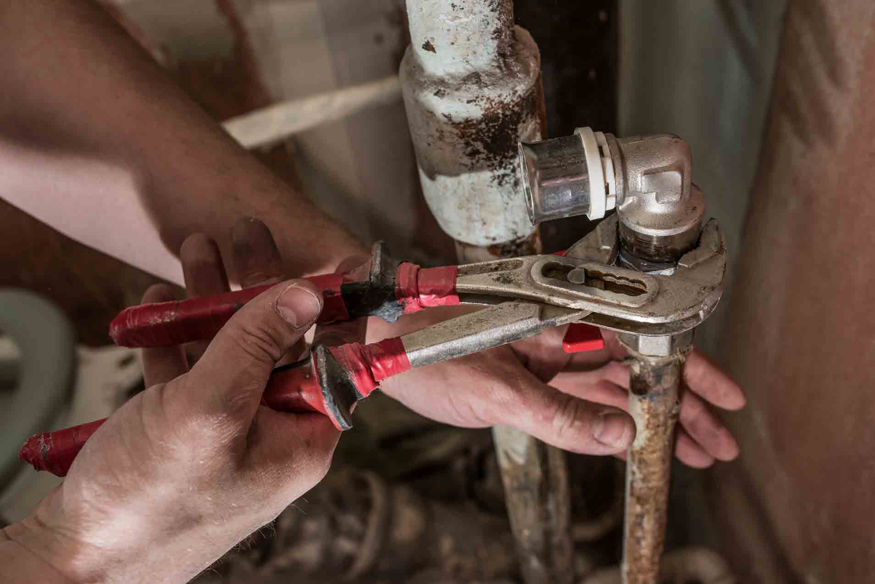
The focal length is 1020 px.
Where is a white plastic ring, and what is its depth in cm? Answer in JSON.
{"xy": [593, 173], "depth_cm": 39.0}
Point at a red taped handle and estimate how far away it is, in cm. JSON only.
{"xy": [275, 397], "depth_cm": 40.7}
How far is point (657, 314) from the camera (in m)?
0.398
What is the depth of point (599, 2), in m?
0.552
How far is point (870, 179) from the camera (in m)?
0.469
